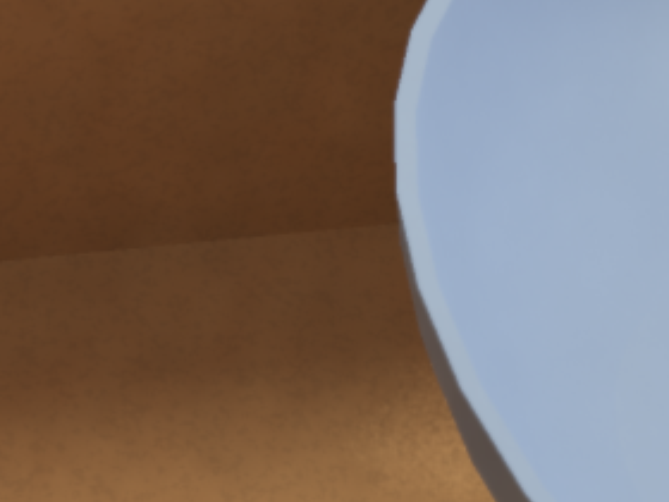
(1) Please give distance of pixel (598,500) from pixel (230,178).
A: 11.7 centimetres B: 23.1 centimetres C: 32.4 centimetres D: 16.4 centimetres
Solution: D
(2) What distance separates pixel (347,302) from the camera?
A: 111.5 centimetres B: 51.9 centimetres C: 239.5 centimetres
Solution: B
(3) camera to pixel (127,288) distance pls
A: 30.2 centimetres B: 50.8 centimetres
Solution: B
